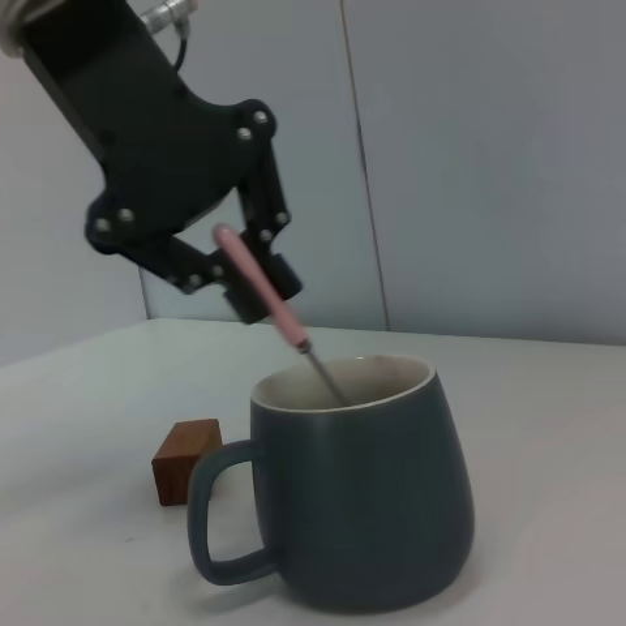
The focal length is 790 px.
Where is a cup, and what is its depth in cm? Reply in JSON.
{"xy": [363, 496], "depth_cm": 32.1}
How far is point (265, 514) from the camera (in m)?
0.351
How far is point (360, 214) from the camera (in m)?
0.783
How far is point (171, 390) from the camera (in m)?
0.728
